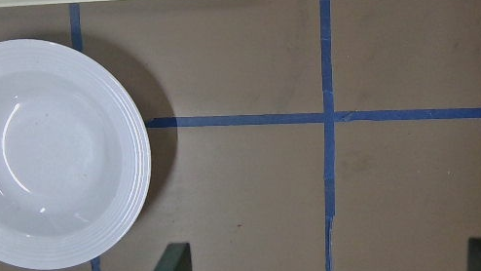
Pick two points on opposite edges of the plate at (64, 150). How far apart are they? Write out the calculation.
Physical size ≈ 21.5 cm
Opposite edges: (65, 47), (65, 266)
Size in the image = 266 - 47 = 219 px
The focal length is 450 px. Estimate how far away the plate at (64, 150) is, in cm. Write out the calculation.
Distance from the camera = focal length · physical size / size in the image = 450 · 21.5 / 219 = 44.2 cm
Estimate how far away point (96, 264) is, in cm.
46.8
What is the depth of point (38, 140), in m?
0.446
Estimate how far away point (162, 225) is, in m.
0.461
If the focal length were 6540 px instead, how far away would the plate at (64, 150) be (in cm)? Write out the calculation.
Distance from the camera = focal length · physical size / size in the image = 6540 · 21.5 / 219 = 642.1 cm
